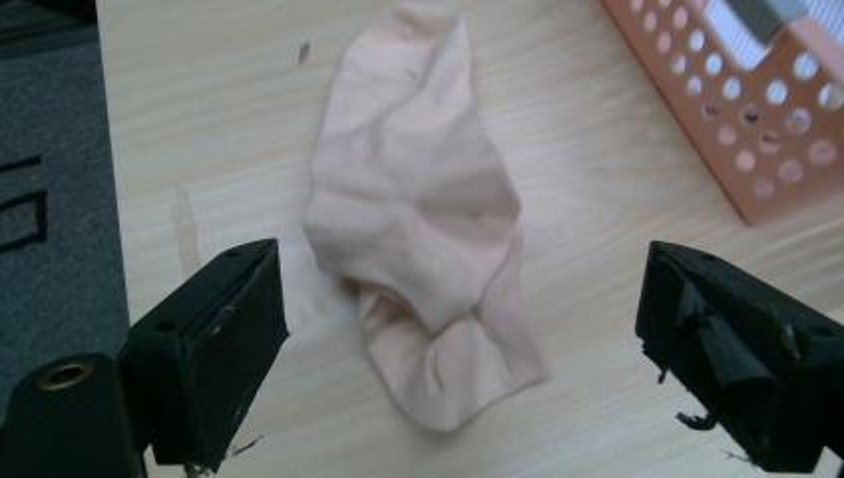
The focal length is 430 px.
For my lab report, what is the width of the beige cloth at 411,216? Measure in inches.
Approximately 3.4 inches.
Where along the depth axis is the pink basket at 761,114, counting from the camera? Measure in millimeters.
I'd say 186 millimeters.
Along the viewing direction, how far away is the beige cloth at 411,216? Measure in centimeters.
17.5 centimeters from the camera.
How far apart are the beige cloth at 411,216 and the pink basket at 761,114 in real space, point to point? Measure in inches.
The distance is about 6.3 inches.
